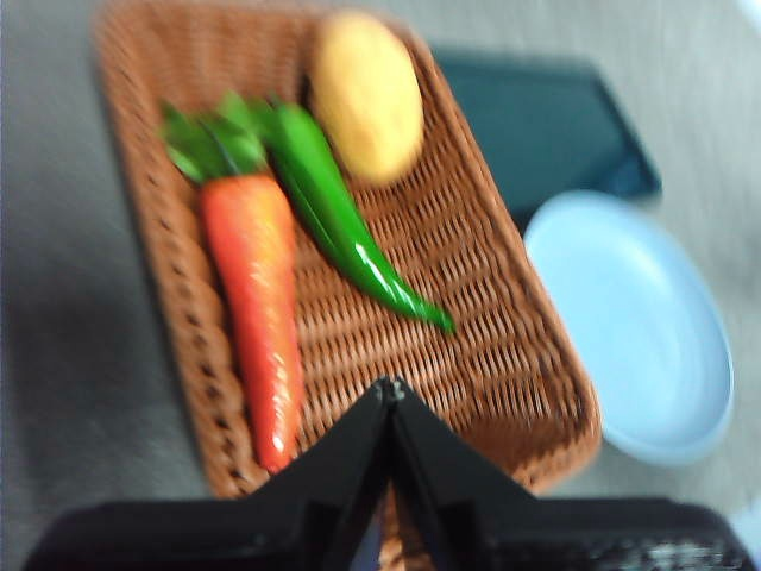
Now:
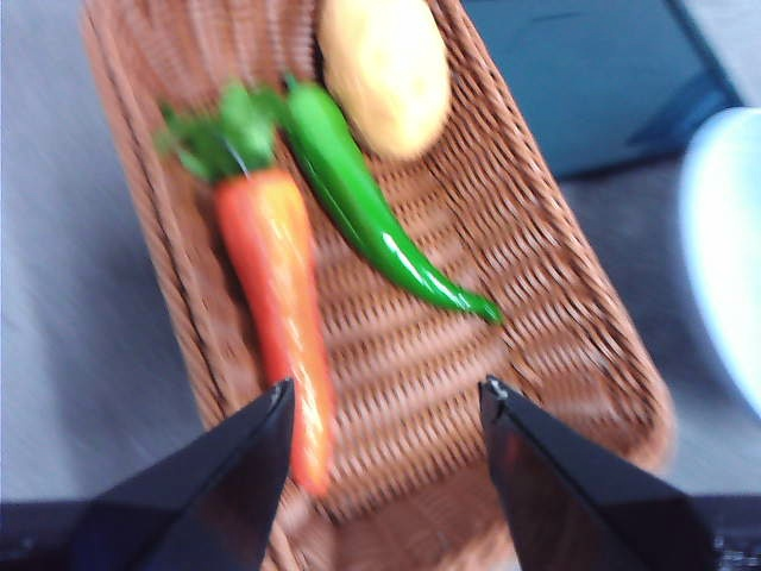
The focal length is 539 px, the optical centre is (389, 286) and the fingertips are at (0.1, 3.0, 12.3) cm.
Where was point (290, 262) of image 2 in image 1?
[272, 258]
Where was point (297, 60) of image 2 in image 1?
[283, 88]
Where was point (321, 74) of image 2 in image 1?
[306, 102]
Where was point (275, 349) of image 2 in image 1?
[251, 336]
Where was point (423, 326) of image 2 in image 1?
[384, 331]
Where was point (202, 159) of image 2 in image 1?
[196, 162]
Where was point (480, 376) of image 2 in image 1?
[432, 378]
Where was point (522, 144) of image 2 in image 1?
[479, 174]
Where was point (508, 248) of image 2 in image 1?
[463, 265]
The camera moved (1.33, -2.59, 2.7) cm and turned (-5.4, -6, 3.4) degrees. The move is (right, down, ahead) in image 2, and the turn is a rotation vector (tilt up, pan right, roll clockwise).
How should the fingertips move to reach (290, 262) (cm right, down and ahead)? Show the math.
Match in image 1: (272, 258)
Lens distortion: small
With the camera's turn undone = (272, 258) rotated by (5.4, 6, -3.4) degrees = (326, 213)
Disparity in y = 213 - 262 = -49 px
Pixels from centre = 213 - 286 = -73 px
Depth = (focal length · move down - pixels from centre · move ahead) / disparity = (539 · (-2.59) - (-73) · 2.7) / (-49) = (-1396.01 - (-197.1)) / (-49) = -1198.91 / (-49) = 24.5 cm
Right of the camera = (x - centre x) · depth / focal length = (290 - 389) · 24.5 / 539 = -4.5 cm
Down from the camera = (y - centre y) · depth / focal length = (262 - 286) · 24.5 / 539 = -1.1 cm
From the fingertips = (right, down, depth) - fingertips = (-4.5, -1.1, 24.5) - (0.1, 3.0, 12.3) = (-4.6, -4.1, 12.2) cm
Between the fingers? no
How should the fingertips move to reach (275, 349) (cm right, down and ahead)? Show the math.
Match in image 1: (251, 336)
Lens distortion: small
With the camera's turn undone = (251, 336) rotated by (5.4, 6, -3.4) degrees = (312, 291)
Disparity in y = 291 - 349 = -58 px
Pixels from centre = 291 - 286 = 5 px
Depth = (focal length · move down - pixels from centre · move ahead) / disparity = (539 · (-2.59) - 5 · 2.7) / (-58) = (-1396.01 - 13.5) / (-58) = -1409.51 / (-58) = 24.3 cm
Right of the camera = (x - centre x) · depth / focal length = (275 - 389) · 24.3 / 539 = -5.1 cm
Down from the camera = (y - centre y) · depth / focal length = (349 - 286) · 24.3 / 539 = 2.8 cm
From the fingertips = (right, down, depth) - fingertips = (-5.1, 2.8, 24.3) - (0.1, 3.0, 12.3) = (-5.2, -0.2, 12.0) cm
Between the fingers? no
